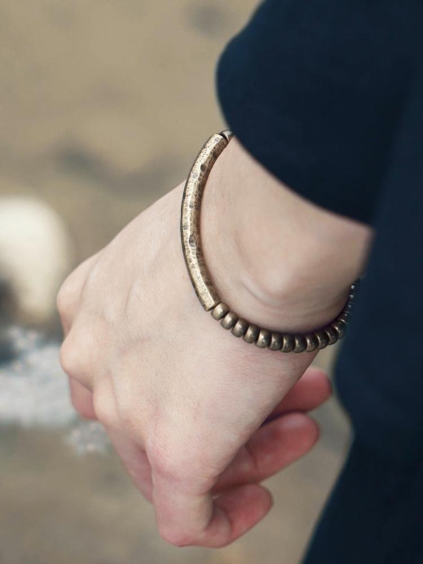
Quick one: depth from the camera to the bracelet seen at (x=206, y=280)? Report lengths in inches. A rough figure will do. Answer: 13 inches.
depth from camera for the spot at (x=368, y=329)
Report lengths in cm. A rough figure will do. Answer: 27 centimeters.
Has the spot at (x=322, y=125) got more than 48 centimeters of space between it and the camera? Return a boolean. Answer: False
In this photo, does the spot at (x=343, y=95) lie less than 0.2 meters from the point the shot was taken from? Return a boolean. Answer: False
